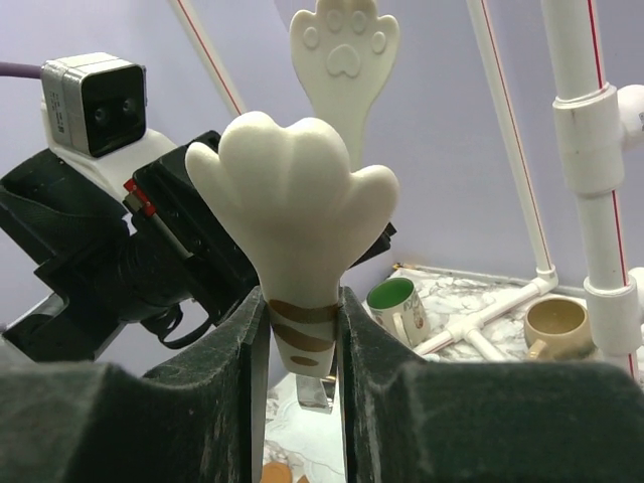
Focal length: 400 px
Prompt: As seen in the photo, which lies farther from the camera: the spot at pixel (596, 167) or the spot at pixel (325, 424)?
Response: spot at pixel (325, 424)

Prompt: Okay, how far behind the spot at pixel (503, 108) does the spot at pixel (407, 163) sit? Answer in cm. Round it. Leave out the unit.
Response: 26

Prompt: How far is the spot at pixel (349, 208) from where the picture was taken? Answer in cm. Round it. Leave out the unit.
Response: 10

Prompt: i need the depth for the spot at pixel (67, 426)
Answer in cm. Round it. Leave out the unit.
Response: 3

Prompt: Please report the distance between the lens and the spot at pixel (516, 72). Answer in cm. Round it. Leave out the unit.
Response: 60

